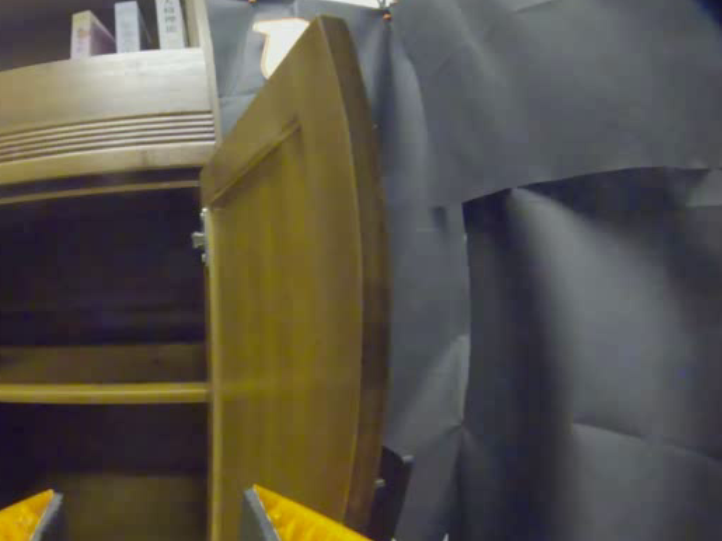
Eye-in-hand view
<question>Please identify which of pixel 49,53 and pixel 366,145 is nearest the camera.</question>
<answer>That would be pixel 366,145.</answer>
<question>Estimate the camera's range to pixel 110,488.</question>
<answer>That's 0.574 m.</answer>
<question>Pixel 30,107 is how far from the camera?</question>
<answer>Roughly 0.314 m.</answer>
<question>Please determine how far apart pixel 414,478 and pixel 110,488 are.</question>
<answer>~0.741 m</answer>
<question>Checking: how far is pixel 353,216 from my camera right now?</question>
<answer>Approximately 0.121 m.</answer>
